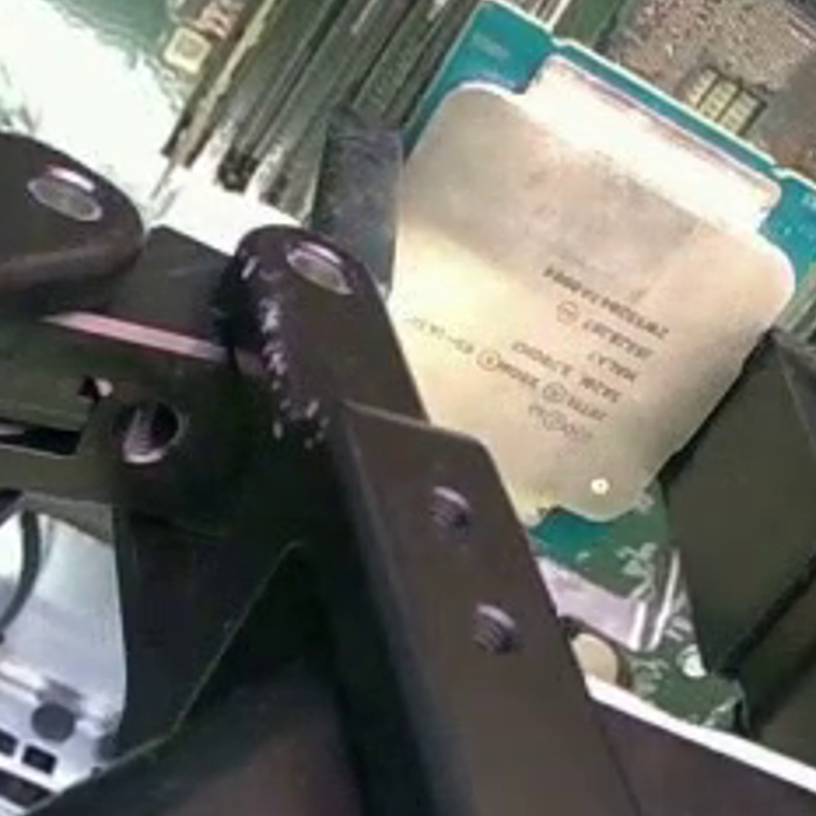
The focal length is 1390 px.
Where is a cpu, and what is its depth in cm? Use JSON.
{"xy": [621, 285], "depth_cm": 14.3}
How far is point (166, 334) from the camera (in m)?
0.104
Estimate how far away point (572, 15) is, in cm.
24.5
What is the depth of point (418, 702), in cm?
7.0
